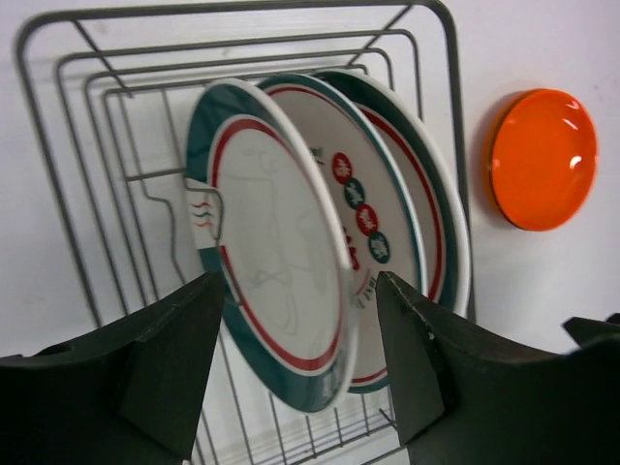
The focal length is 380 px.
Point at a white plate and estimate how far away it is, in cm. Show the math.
Pixel: (283, 254)
Edges: (215, 82), (328, 405)
Size in pixels = √((328 - 215)² + (405 - 82)²) = 342 px
Real size ≈ 17.9 cm
Distance from the camera = focal length × real size / size in pixels = 380 × 17.9 / 342 = 19.9 cm
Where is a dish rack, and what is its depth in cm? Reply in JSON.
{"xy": [130, 68], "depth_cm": 27.9}
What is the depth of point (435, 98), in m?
0.373
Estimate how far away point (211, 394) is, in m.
0.348
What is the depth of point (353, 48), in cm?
33.6
